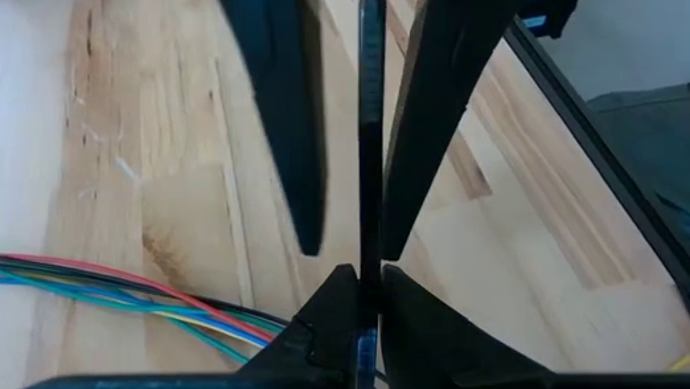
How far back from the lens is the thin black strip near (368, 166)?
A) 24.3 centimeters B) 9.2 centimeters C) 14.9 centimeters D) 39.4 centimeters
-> B
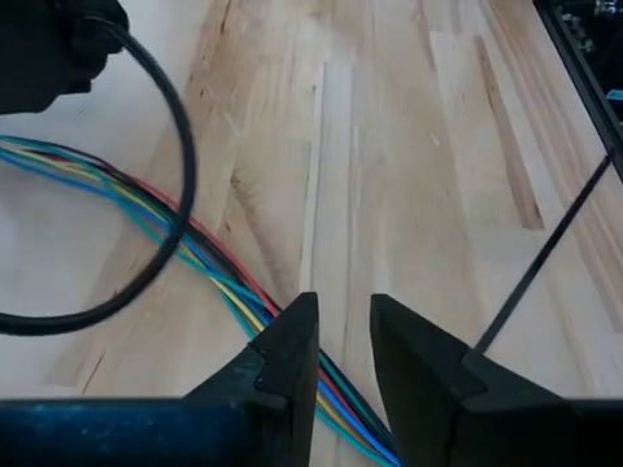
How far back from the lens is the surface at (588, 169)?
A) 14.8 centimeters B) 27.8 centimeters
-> B
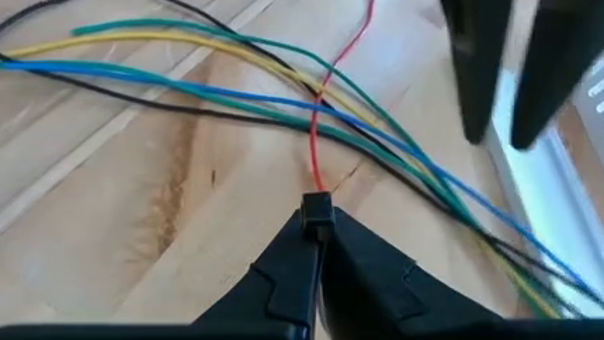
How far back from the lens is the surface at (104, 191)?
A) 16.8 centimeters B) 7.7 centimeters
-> A
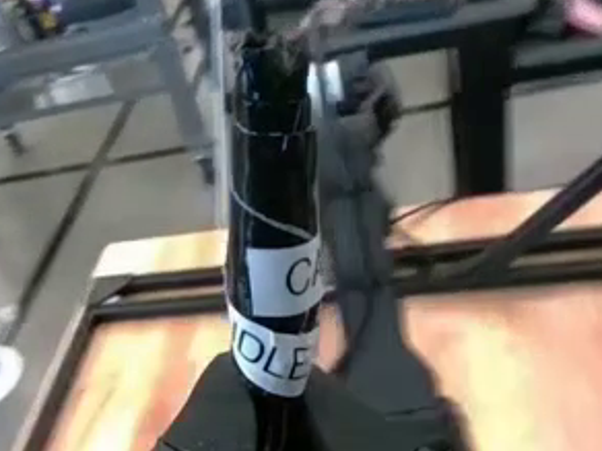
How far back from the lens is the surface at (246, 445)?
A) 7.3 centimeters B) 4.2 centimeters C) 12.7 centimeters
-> A
